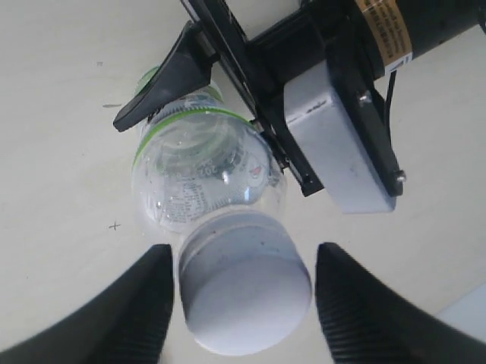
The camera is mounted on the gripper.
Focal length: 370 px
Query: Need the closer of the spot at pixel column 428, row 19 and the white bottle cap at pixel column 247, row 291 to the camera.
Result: Between the spot at pixel column 428, row 19 and the white bottle cap at pixel column 247, row 291, the one that comes first in depth is the white bottle cap at pixel column 247, row 291.
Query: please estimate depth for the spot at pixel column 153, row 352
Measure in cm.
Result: From where the picture was taken, the spot at pixel column 153, row 352 is about 10 cm away.
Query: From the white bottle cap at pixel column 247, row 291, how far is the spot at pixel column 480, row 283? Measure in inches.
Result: The vector from the white bottle cap at pixel column 247, row 291 to the spot at pixel column 480, row 283 has a length of 27 in.
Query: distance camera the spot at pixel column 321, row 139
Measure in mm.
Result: The camera is separated from the spot at pixel column 321, row 139 by 152 mm.
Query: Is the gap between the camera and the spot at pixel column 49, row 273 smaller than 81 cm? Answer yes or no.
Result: Yes
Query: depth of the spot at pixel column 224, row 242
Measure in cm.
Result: The camera is separated from the spot at pixel column 224, row 242 by 11 cm.
